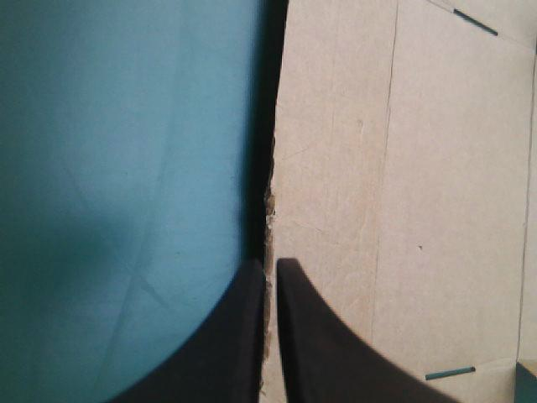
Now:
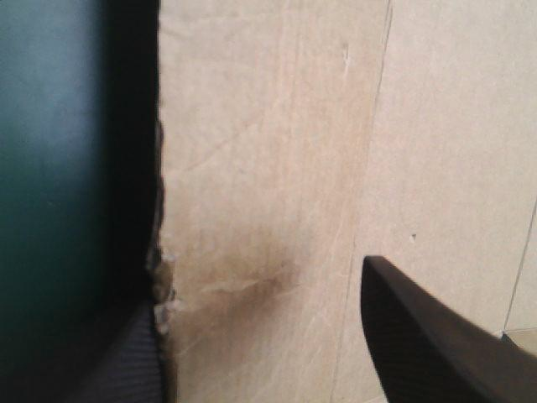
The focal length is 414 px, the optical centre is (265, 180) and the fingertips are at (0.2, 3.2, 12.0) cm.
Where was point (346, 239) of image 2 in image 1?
[370, 233]
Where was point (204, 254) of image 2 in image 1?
[288, 200]
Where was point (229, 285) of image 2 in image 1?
[298, 222]
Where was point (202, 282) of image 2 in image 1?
[287, 213]
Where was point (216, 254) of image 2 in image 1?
[293, 202]
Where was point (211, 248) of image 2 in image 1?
[291, 198]
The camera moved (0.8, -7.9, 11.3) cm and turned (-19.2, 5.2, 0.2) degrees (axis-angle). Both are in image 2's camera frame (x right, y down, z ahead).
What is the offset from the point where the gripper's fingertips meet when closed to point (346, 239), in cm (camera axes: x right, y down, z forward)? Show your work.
Match in image 1: (370, 233)
Lens distortion: small
Without the rotation = (370, 233) rotated by (19.2, -5.2, -0.2) degrees = (332, 93)
Shift in y = 93 - 239 = -146 px
Pixels from centre = 93 - 180 = -87 px
Depth = (focal length · move down - pixels from centre · move ahead) / shift = (414 · (-7.9) - (-87) · 11.3) / (-146) = (-3270.6 - (-983.1)) / (-146) = -2287.5 / (-146) = 15.7 cm
Right of the camera = (x - centre x) · depth / focal length = (346 - 265) · 15.7 / 414 = 3.1 cm
Down from the camera = (y - centre y) · depth / focal length = (239 - 180) · 15.7 / 414 = 2.2 cm
Offset = (right, down, depth) - fingertips = (3.1, 2.2, 15.7) - (0.2, 3.2, 12.0) = (2.9, -1.0, 3.7) cm
Would closing now pinch that exact spot? no
